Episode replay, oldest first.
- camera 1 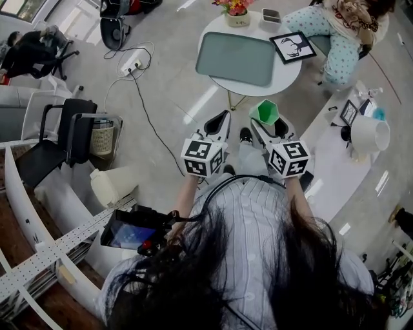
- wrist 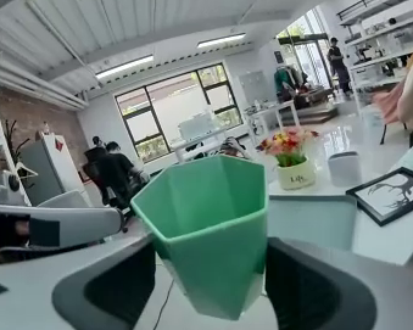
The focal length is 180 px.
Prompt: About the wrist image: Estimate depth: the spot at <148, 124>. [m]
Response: 4.43

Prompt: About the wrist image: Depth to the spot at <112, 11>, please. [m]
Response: 1.87

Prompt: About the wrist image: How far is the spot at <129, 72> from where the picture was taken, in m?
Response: 3.97

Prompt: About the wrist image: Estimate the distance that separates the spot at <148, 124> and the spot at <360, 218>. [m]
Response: 4.60

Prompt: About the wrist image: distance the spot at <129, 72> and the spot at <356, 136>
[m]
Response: 4.78

